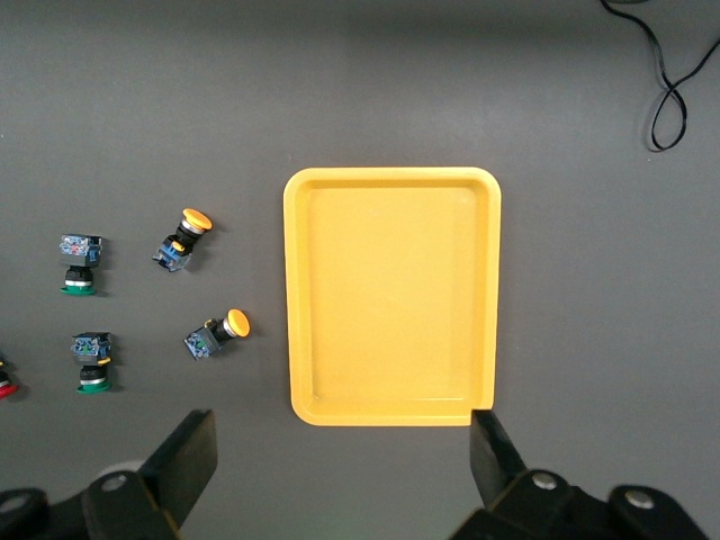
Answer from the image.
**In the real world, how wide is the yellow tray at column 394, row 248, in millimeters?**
264 millimeters

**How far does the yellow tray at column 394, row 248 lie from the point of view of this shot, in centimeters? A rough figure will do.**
57 centimeters

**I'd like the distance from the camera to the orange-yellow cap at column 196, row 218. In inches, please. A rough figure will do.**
22 inches

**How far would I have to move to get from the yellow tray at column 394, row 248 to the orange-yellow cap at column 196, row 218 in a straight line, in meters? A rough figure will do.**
0.25 meters

